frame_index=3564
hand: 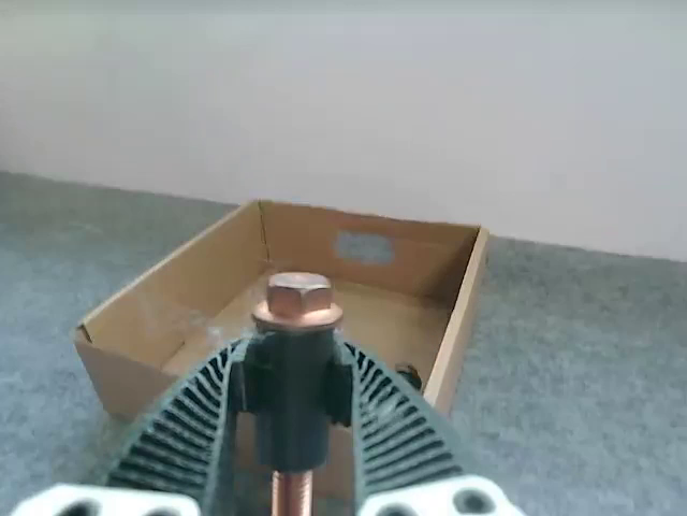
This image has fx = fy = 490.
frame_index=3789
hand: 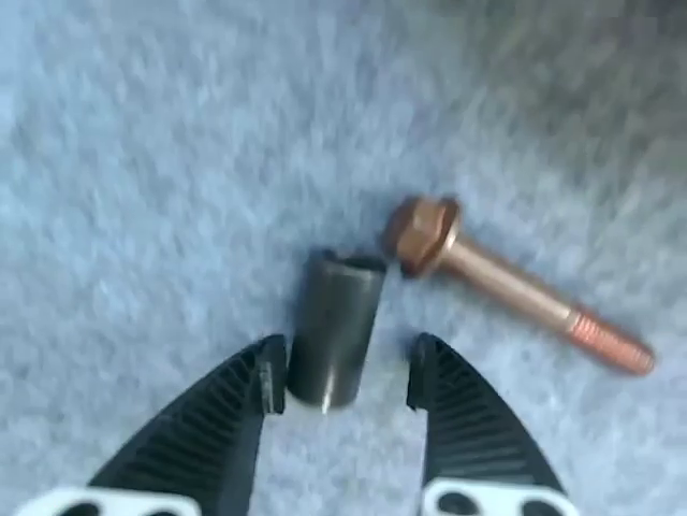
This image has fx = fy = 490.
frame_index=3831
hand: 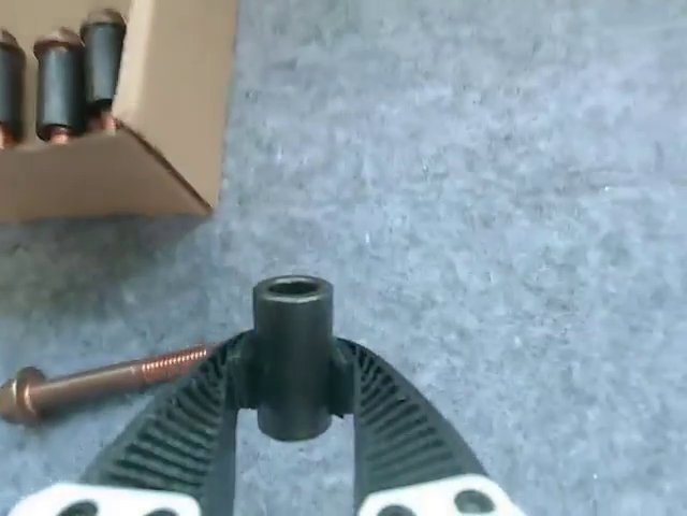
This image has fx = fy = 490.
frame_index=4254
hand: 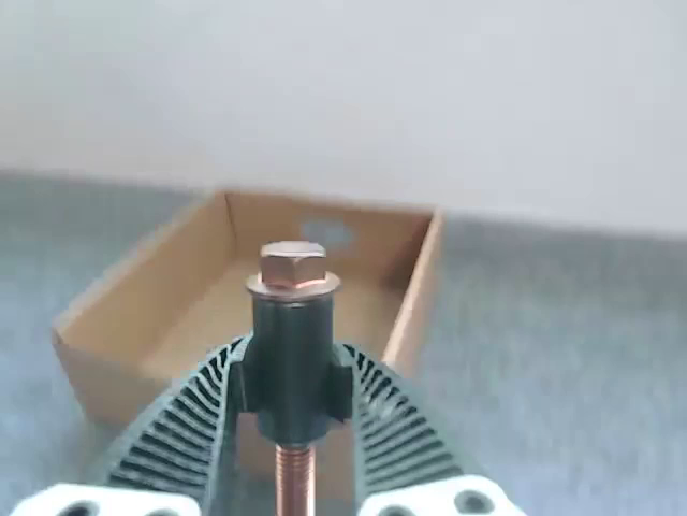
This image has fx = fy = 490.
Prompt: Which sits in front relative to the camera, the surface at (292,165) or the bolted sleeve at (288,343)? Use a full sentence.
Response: In this photo, of the surface at (292,165) and the bolted sleeve at (288,343), the one closer to the camera is the bolted sleeve at (288,343).

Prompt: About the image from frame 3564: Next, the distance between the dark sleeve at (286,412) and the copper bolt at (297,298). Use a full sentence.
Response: A straight line from the dark sleeve at (286,412) to the copper bolt at (297,298) would be 1.1 inches long.

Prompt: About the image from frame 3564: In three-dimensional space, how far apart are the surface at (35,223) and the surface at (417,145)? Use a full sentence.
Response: Measured in 3D, the distance from the surface at (35,223) to the surface at (417,145) is 16.8 inches.

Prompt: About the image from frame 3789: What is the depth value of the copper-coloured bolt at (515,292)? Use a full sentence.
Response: The camera sees the copper-coloured bolt at (515,292) at a depth of 4.6 inches.

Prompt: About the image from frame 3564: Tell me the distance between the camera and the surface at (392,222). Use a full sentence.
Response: Seen from the camera, the surface at (392,222) lies at a depth of 14.3 inches.

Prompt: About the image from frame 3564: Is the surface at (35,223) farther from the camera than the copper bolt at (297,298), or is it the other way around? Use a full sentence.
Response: Comparing how far the surface at (35,223) and the copper bolt at (297,298) are from the camera, the farther is the surface at (35,223).

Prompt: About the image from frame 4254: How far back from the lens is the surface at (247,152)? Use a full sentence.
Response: The surface at (247,152) has a depth from the camera of 19.7 inches.

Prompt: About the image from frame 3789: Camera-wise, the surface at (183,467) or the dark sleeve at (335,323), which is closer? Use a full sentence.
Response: Out of the surface at (183,467) and the dark sleeve at (335,323), closest to the camera is the surface at (183,467).

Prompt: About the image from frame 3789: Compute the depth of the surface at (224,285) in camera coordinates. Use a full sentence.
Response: The surface at (224,285) sits 4.9 inches from the camera.

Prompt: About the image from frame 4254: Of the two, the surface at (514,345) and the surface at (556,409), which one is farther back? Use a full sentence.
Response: Of the surface at (514,345) and the surface at (556,409), the one with the larger depth is the surface at (514,345).

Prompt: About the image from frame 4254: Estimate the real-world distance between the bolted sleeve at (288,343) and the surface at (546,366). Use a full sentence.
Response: As the crow flies, the bolted sleeve at (288,343) to the surface at (546,366) is 10.1 inches.

